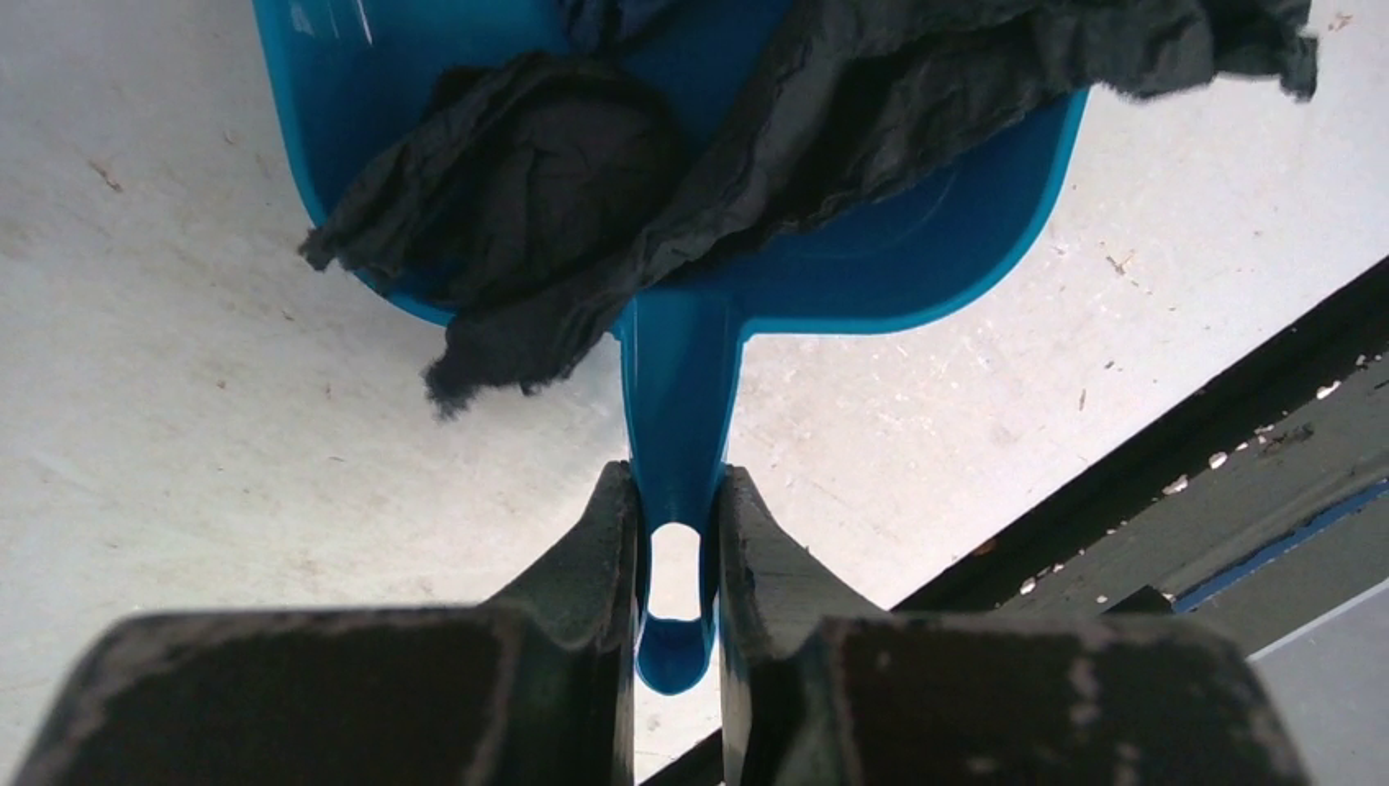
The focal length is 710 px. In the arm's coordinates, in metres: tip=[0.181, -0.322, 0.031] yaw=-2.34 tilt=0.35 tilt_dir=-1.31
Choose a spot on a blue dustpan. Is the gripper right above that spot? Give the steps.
Blue dustpan: at (904, 261)
Spot straight below the gripper: (675, 423)
Offset right in the picture ≈ 0.038 m
Offset up in the picture ≈ 0.049 m
Picture right, in the arm's axes = (cos(yaw), sin(yaw)) = (cos(-2.34), sin(-2.34)) = (-0.696, -0.718)
Picture up, in the arm's axes = (-sin(yaw), cos(yaw)) = (0.718, -0.696)
Move = offset right × picture right + offset up × picture up = 0.038 × (-0.696, -0.718) + 0.049 × (0.718, -0.696) = (0.009, -0.061) m
New position = tip + move = (0.181, -0.322) + (0.009, -0.061) = (0.190, -0.383) m
Distance to move = √(0.009² + (-0.061)²) = 0.062 m
Lined up (within 0.02 m)? 0.062 ≥ 0.02, so no
